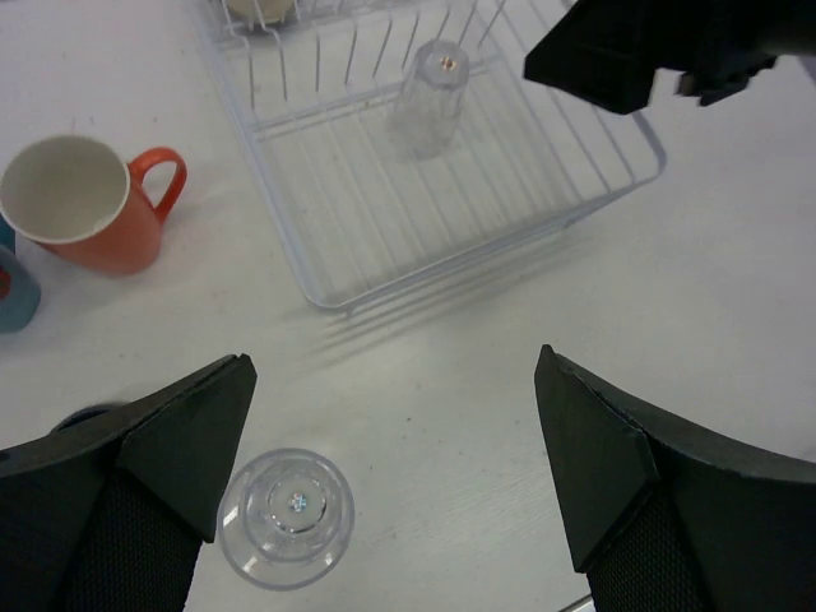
Question: Distance between end-effector fingertips and the dish rack located at [372, 222]? I need it in mm. Tell me briefly.
Answer: roughly 333 mm

Question: Please say distance from gripper finger tip until the orange mug located at [72, 196]. I need it in mm. Tell me briefly.
Answer: It's 336 mm.

Question: left or right of the jaws: the blue mug located at [18, 286]
Tell me briefly.
Answer: Pretty sure it's left.

Question: remaining end effector advance to the blue mug located at [18, 286]? I need it in mm. Tell me briefly.
Answer: Something like 173 mm.

